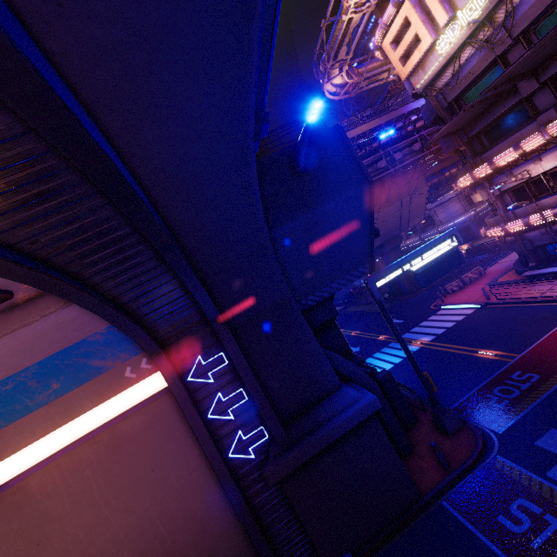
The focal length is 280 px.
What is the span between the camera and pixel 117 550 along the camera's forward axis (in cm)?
866

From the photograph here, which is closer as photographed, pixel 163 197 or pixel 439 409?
pixel 163 197

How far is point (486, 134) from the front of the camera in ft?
66.9

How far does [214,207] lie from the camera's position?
23.3ft

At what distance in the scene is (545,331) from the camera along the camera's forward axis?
14977 mm

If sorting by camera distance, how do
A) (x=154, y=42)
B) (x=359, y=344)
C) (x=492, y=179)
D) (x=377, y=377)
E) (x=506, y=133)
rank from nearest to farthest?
(x=154, y=42)
(x=377, y=377)
(x=506, y=133)
(x=492, y=179)
(x=359, y=344)

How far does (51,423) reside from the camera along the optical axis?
8492mm

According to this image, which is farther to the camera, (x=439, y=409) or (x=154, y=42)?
(x=439, y=409)

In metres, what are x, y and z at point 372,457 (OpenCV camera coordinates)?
(3.24, 6.14, 9.56)

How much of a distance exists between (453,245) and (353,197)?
5822mm

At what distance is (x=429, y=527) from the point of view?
8836 millimetres

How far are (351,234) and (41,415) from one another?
12.5 metres

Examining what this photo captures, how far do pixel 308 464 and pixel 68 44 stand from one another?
36.4 ft

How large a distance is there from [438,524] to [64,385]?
12366 millimetres

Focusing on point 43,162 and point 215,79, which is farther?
point 215,79

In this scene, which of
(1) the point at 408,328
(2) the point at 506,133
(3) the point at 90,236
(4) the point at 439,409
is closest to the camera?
(3) the point at 90,236

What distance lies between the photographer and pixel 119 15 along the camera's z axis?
281 centimetres

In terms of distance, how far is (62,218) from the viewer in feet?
14.4

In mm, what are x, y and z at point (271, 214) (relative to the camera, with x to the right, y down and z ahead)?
(-272, -2356, 10258)

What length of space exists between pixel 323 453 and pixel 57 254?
30.8 ft

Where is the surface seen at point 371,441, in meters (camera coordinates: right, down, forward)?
(3.20, 5.64, 9.62)

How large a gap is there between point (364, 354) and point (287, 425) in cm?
1742

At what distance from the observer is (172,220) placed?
6.75m
